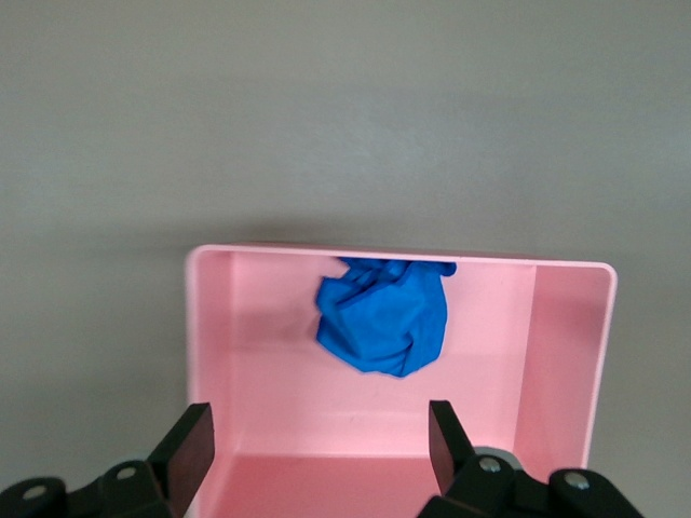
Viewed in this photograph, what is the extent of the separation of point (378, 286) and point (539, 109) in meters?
0.23

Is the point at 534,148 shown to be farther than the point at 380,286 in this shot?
Yes

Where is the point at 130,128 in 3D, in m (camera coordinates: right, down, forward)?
(-0.196, -0.118, 0.372)

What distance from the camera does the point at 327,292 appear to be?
39.6 cm

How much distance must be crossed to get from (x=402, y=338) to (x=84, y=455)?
1.127 ft

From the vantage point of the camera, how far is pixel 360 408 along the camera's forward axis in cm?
43.1

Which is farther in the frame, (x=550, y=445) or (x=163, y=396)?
(x=163, y=396)

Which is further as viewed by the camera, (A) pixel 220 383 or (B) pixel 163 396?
(B) pixel 163 396

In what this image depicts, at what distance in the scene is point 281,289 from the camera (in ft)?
1.32

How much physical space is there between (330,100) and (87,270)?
0.908 ft

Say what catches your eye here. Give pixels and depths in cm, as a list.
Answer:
- pink bin (561, 356): 37.8 cm
- blue wad (383, 318): 36.9 cm

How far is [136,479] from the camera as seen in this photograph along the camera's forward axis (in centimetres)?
10.3

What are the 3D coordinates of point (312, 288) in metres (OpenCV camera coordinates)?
(-0.034, 0.027, 0.406)

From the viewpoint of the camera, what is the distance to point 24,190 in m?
0.37

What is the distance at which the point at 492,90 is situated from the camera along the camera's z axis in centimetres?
38.9

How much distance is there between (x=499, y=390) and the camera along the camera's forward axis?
438 mm

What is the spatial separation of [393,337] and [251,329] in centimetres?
14.0

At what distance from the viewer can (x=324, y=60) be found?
374 millimetres
